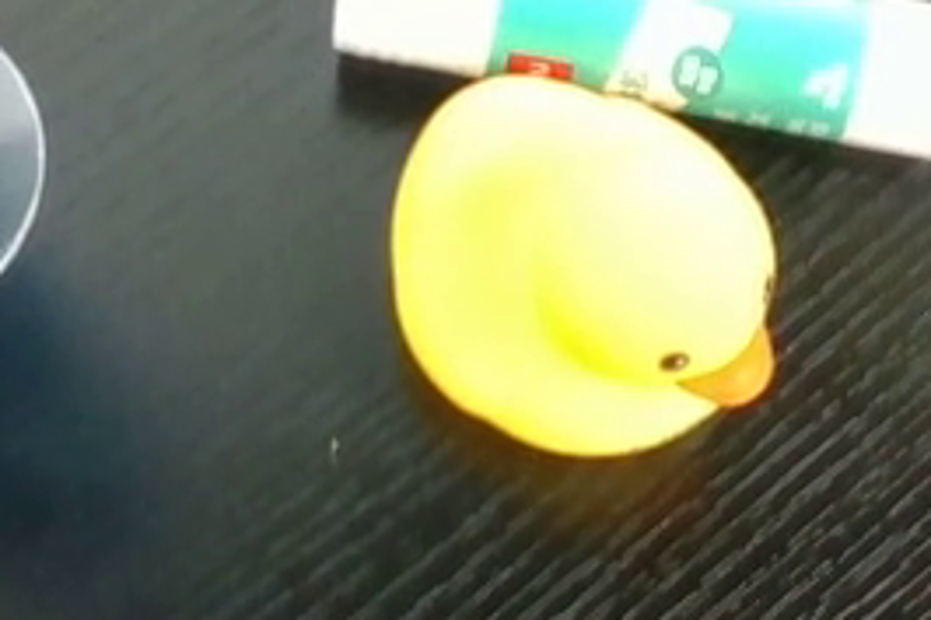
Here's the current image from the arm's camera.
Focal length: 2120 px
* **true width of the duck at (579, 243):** 50 mm
